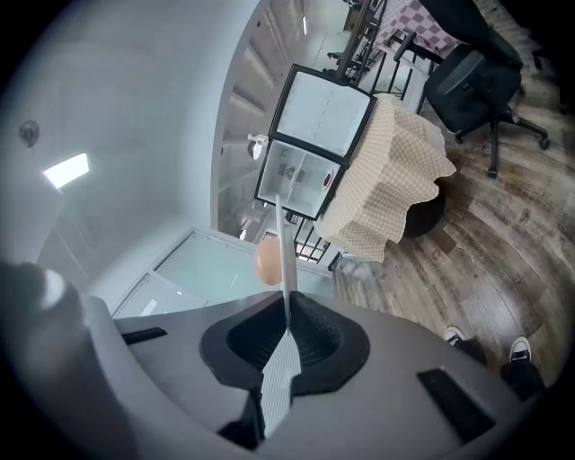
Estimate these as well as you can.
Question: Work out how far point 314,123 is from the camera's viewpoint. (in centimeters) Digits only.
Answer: 58.6

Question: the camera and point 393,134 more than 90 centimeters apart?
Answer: No

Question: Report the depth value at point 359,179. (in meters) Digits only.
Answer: 0.571

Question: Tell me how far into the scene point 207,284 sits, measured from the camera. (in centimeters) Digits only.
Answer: 153.8

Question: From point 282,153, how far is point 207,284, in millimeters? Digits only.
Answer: 1752

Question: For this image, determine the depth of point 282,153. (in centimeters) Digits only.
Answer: 91.5

